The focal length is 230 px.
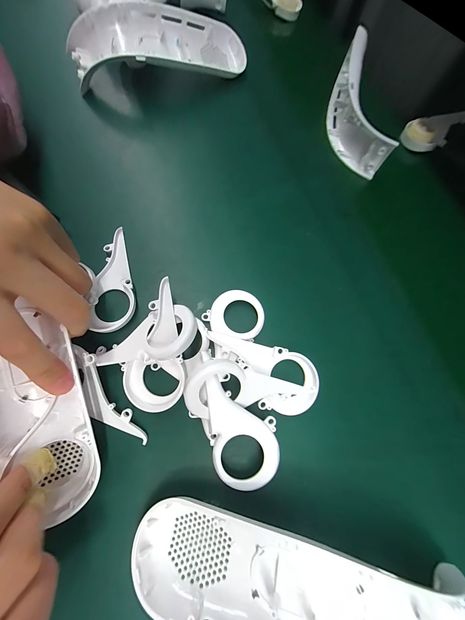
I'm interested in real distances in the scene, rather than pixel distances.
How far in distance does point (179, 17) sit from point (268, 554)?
49.3 cm

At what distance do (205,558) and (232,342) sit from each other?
13.2 cm

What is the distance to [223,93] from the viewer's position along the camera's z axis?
294 millimetres

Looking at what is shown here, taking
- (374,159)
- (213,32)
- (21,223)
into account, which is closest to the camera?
(21,223)

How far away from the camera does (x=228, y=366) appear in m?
0.15

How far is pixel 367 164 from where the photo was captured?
0.26 meters

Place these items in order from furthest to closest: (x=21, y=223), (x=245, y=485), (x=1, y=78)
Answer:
(x=1, y=78), (x=245, y=485), (x=21, y=223)

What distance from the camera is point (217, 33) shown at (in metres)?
0.28

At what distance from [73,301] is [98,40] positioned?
310mm

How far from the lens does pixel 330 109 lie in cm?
28.9

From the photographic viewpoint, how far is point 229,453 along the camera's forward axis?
0.15 meters

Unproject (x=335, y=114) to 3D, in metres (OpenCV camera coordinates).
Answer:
(0.133, -0.254, 0.295)

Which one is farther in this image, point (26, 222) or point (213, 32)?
point (213, 32)

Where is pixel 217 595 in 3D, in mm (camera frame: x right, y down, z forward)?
(-8, 160, 128)

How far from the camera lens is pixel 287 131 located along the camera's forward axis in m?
0.44

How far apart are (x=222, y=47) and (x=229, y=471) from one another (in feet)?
1.51

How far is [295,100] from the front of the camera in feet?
1.42

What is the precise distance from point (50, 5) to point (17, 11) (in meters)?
0.09

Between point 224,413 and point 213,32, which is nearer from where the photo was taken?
point 224,413

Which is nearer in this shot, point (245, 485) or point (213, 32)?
point (245, 485)

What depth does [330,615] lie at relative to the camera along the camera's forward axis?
0.391ft

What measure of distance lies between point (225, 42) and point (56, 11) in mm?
399

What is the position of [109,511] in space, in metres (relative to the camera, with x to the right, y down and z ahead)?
(-0.080, 0.131, 0.148)
